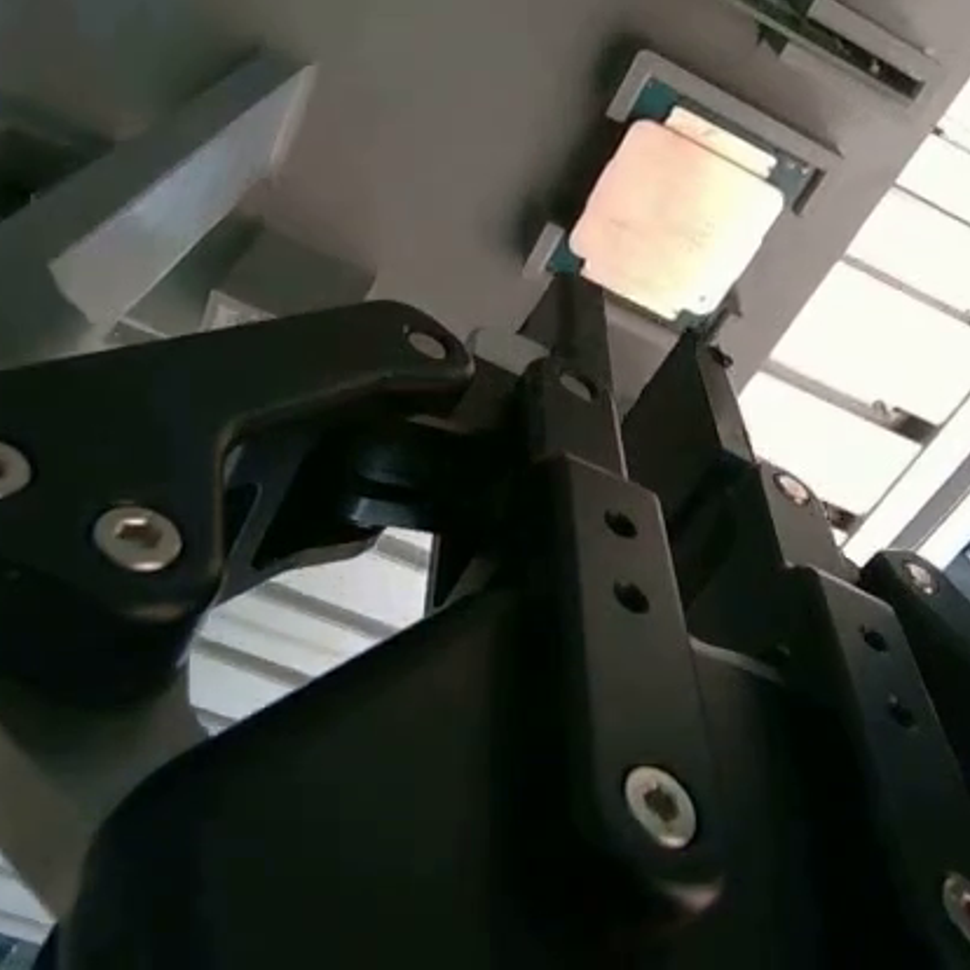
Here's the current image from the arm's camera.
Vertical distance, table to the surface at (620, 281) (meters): 0.018
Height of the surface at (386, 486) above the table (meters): 0.151
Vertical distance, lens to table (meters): 0.235
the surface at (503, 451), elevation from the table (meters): 0.146
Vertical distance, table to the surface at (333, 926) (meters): 0.207
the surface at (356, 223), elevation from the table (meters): 0.000
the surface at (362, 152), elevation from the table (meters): 0.000
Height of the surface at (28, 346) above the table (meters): 0.137
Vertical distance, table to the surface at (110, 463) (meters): 0.176
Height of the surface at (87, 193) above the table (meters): 0.098
